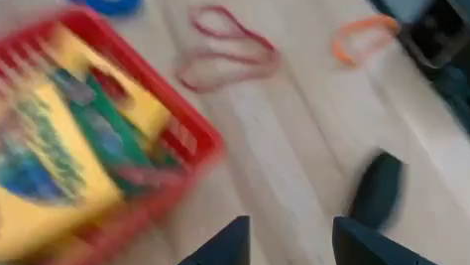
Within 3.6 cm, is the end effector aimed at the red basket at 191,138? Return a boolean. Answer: false
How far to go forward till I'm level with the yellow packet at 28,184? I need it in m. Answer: 0.025 m
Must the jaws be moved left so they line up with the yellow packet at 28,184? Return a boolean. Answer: true
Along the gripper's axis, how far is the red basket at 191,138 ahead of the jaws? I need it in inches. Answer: 2.1 in
